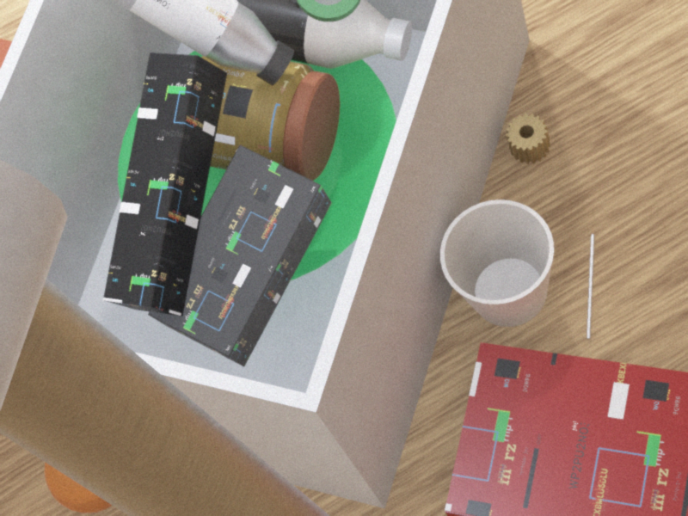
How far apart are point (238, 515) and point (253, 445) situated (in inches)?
18.25

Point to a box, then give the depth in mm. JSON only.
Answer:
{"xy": [247, 253], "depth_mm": 1131}

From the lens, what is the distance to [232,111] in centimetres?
118.9

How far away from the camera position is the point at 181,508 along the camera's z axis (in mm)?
637

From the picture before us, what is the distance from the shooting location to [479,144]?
1.238 meters

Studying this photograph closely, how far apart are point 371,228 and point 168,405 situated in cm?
44.2

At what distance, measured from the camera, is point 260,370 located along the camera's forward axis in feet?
4.109

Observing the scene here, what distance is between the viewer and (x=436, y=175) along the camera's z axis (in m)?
1.142

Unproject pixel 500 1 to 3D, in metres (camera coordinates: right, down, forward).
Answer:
(0.115, -0.189, 1.211)

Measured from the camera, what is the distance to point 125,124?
52.17 inches

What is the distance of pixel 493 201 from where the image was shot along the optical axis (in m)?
1.187

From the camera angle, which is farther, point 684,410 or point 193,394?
point 684,410

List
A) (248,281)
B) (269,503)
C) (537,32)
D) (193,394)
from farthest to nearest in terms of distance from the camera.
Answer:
1. (537,32)
2. (248,281)
3. (193,394)
4. (269,503)

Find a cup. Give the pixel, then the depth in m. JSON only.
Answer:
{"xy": [500, 261], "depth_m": 1.245}

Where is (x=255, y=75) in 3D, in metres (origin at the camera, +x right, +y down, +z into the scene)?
(-0.064, -0.133, 1.195)

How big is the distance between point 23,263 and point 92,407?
0.078 metres

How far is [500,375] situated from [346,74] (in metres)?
0.264

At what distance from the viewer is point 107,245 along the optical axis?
1326mm
